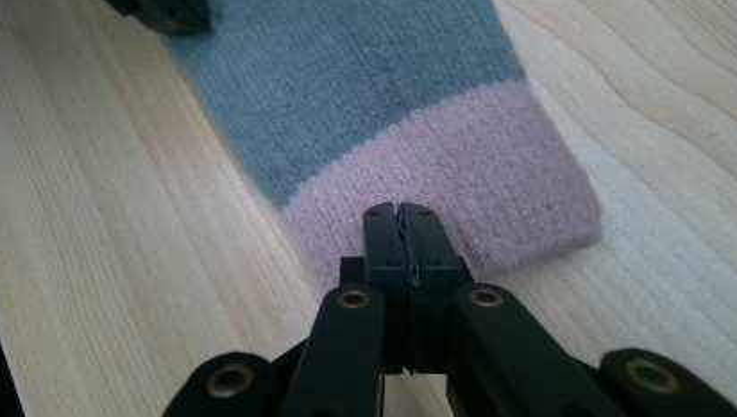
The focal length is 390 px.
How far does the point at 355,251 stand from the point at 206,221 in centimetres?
6.3

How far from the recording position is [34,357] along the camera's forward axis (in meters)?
0.140

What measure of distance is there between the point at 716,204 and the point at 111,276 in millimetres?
198

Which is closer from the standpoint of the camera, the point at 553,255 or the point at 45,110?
the point at 553,255

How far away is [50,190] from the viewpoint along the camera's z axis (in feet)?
0.500

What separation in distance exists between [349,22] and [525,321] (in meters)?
0.118

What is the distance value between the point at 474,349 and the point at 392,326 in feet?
0.066

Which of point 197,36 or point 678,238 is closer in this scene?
point 678,238

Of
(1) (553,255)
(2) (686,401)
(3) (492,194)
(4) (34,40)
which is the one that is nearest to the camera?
(2) (686,401)

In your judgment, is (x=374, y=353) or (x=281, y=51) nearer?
(x=374, y=353)

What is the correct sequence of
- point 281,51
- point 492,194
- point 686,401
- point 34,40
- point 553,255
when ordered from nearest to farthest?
1. point 686,401
2. point 492,194
3. point 553,255
4. point 281,51
5. point 34,40

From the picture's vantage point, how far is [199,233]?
0.138 m

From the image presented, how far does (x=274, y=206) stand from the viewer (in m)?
0.134

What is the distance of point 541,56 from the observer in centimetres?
12.9

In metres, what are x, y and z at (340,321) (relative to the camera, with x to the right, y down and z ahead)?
(-0.005, 0.018, 0.064)

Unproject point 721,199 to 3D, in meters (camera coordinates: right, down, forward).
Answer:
(0.102, -0.003, 0.113)

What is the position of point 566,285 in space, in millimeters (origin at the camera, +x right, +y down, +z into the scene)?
(58, 23, 115)

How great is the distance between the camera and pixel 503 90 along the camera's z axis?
5.01 inches

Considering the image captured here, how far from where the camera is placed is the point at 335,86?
5.37 inches

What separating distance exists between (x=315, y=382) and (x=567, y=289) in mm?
91

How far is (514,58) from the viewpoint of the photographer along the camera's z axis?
13.0 cm

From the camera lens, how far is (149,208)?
0.143m

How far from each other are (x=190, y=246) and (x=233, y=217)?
0.061 feet
